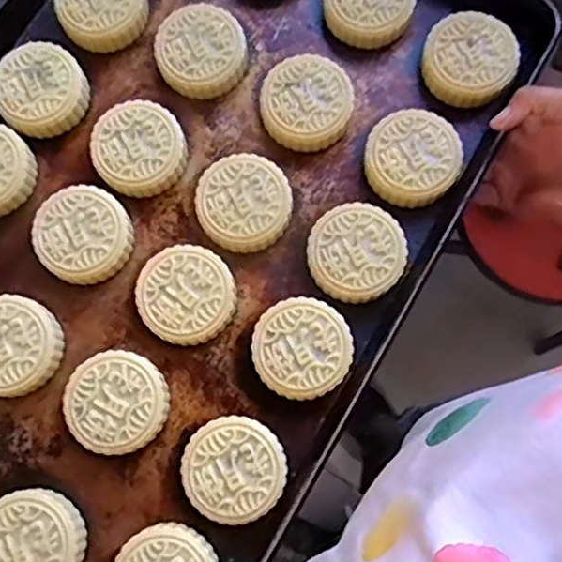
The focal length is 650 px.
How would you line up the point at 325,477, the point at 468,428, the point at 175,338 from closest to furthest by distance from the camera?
the point at 468,428
the point at 175,338
the point at 325,477

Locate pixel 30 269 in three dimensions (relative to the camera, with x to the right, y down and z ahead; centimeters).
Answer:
(-19.3, -0.9, 49.7)

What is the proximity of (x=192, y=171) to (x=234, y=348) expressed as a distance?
0.477ft

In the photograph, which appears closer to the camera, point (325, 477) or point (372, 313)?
point (372, 313)

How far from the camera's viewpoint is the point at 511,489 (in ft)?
0.890

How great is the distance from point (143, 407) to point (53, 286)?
4.85 inches

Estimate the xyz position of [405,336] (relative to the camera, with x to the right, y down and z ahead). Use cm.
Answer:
(26.7, 11.9, 139.3)

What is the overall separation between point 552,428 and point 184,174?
1.108 feet

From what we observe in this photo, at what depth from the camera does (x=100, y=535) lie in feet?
1.511

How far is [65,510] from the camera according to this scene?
44.4 centimetres

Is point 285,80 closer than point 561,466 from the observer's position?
No

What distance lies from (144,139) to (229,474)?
25.5 centimetres

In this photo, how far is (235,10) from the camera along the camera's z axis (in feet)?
1.767

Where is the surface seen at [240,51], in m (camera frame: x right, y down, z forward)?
(-0.032, -0.180, 0.511)

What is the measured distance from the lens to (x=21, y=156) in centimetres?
49.8

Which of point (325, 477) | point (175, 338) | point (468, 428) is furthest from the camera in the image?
point (325, 477)

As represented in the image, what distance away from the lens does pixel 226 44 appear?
508 mm

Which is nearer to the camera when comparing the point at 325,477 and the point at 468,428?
the point at 468,428

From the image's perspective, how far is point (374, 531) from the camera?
321 millimetres

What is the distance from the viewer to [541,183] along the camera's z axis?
1.597ft

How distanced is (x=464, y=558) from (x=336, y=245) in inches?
10.16

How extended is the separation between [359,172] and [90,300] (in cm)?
23.1

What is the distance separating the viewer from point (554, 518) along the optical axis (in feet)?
0.822
